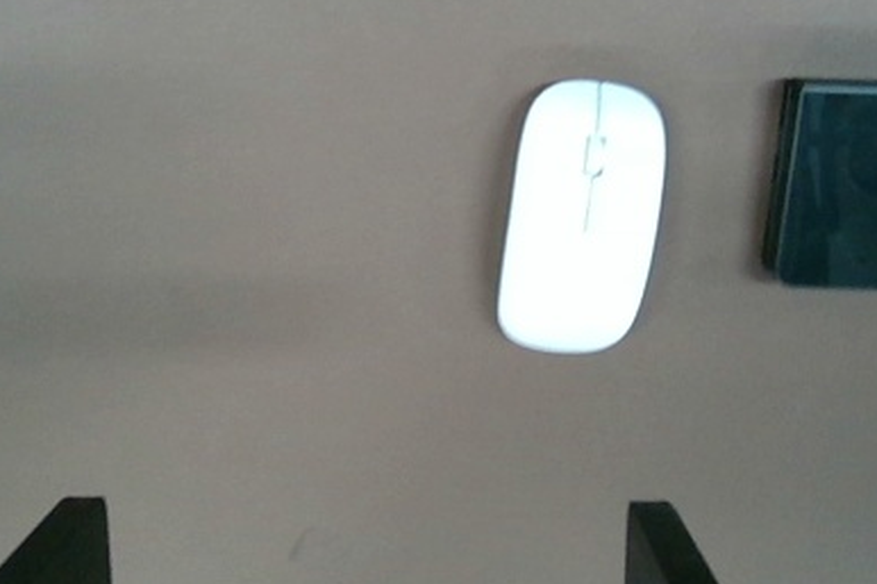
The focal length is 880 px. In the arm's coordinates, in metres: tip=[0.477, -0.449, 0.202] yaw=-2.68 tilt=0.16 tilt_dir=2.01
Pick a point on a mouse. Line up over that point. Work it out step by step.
Mouse: pixel (585, 214)
Where the gripper would land: (399, 243)
Gap right in the picture ≈ 0.073 m
Gap up in the picture ≈ 0.016 m
Picture right, in the arm's axes = (cos(yaw), sin(yaw)) = (cos(-2.68), sin(-2.68)) = (-0.895, -0.445)
Picture up, in the arm's axes = (-sin(yaw), cos(yaw)) = (0.445, -0.895)
Move = gap right * picture right + gap up * picture up = 0.073 * (-0.895, -0.445) + 0.016 * (0.445, -0.895) = (-0.058, -0.047) m
New position = tip + move = (0.477, -0.449) + (-0.058, -0.047) = (0.419, -0.496) m
Distance to move = sqrt((-0.058)^2 + (-0.047)^2) = 0.075 m
Lined up before the move (within 0.02 m)? 0.075 >= 0.02, so no
